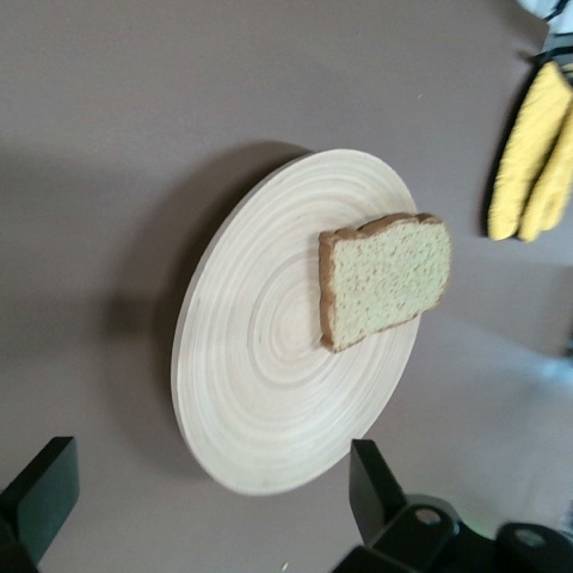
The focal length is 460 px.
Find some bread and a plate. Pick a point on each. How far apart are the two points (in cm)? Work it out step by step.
Bread: pixel (383, 271), depth ≈ 43.5 cm
Plate: pixel (271, 406), depth ≈ 42.4 cm
Offset in the image plane ≈ 16.3 cm
Depth offset = 43.5 − 42.4 = 1.1 cm
Straight-line distance = √(offset in the image plane² + depth offset²) = √(16.3² + 1.1²) = 16.3 cm
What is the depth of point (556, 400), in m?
1.101
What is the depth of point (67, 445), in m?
0.145
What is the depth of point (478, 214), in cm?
61.2
